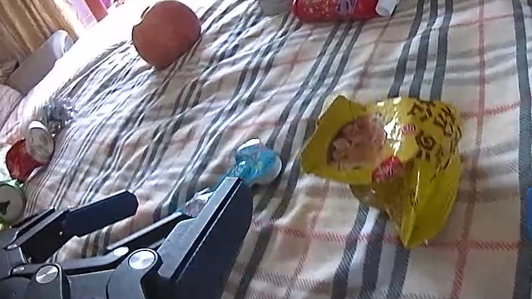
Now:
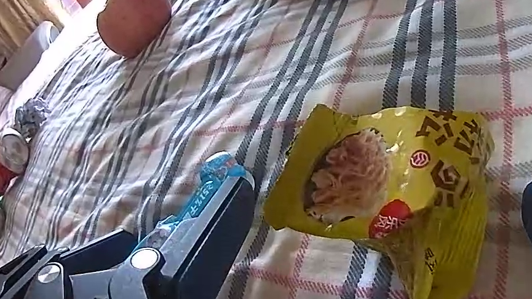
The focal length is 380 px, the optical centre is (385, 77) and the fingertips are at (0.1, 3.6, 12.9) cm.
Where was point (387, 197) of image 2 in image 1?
[385, 154]
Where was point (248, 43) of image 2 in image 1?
[276, 59]
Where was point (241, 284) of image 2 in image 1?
[266, 238]
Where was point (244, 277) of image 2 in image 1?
[269, 233]
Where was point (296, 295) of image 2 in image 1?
[310, 245]
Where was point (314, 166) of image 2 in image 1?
[334, 137]
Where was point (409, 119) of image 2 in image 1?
[403, 104]
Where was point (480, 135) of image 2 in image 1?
[452, 119]
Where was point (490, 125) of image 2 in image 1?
[466, 120]
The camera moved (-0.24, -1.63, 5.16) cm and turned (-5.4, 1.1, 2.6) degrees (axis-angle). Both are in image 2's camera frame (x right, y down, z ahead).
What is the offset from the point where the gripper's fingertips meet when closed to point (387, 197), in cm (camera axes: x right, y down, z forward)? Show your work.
In image 1: (385, 154)
Lens distortion: small
Corrected for the turn = (385, 154) rotated by (5.4, -1.1, -2.6) degrees = (380, 117)
Shift in y = 117 - 197 = -80 px
Pixels from centre = 117 - 77 = 40 px
Depth = (focal length * move down - pixels from centre * move ahead) / shift = (380 * (-1.63) - 40 * 5.16) / (-80) = (-619.4 - 206.4) / (-80) = -825.8 / (-80) = 10.3 cm
Right of the camera ~ 0.0 cm
Down from the camera ~ 3.4 cm
Offset = (right, down, depth) - fingertips = (0.0, 3.4, 10.3) - (0.1, 3.6, 12.9) = (-0.1, -0.2, -2.6) cm
Between the fingers? yes
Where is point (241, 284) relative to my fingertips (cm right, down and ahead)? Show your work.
In image 1: (266, 238)
Lens distortion: too large to triangulate
Depth by eye ~ 13.4 cm
Right of the camera ~ -6.1 cm
Down from the camera ~ 8.7 cm
Offset = (right, down, depth) - fingertips = (-6.1, 8.7, 13.4) - (0.1, 3.6, 12.9) = (-6.2, 5.1, 0.5) cm
Between the fingers? no
